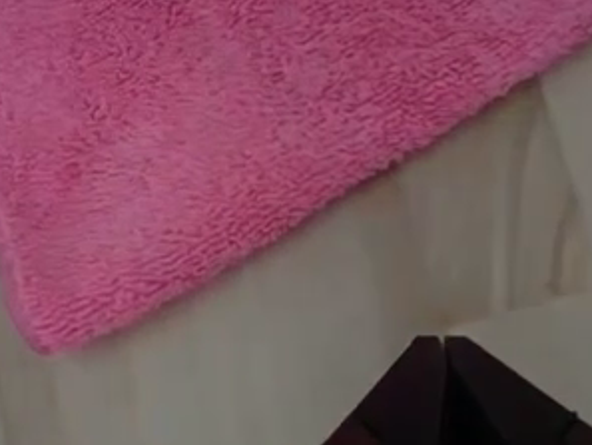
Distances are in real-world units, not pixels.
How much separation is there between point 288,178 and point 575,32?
9.2cm

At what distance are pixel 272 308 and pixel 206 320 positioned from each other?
20mm

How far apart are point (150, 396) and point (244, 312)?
37 mm

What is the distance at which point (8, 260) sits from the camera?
0.212 m

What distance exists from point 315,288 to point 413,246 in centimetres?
3.1

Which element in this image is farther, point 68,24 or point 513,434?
point 68,24

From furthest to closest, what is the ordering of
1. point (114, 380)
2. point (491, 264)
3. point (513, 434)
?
point (114, 380)
point (491, 264)
point (513, 434)

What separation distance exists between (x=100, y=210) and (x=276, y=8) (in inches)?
3.19

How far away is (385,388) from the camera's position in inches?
3.18

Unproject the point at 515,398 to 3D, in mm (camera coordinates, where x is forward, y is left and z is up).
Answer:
(76, -27, -22)

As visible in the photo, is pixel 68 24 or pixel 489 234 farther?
pixel 68 24

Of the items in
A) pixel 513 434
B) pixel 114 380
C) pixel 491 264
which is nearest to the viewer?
pixel 513 434

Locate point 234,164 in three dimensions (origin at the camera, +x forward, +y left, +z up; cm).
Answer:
(19.8, 1.7, 1.7)

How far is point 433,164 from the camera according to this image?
0.604 feet

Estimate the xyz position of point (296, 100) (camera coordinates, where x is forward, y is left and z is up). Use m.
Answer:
(0.196, -0.001, 0.036)

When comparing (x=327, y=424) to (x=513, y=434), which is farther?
(x=327, y=424)

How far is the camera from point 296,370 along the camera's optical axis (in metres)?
0.184

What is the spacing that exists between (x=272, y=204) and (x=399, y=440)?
0.131 metres

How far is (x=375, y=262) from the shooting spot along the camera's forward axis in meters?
0.184

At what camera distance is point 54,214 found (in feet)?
0.693

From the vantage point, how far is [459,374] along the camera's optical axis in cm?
8.4

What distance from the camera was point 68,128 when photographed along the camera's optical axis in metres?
0.215

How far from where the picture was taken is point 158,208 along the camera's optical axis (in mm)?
202
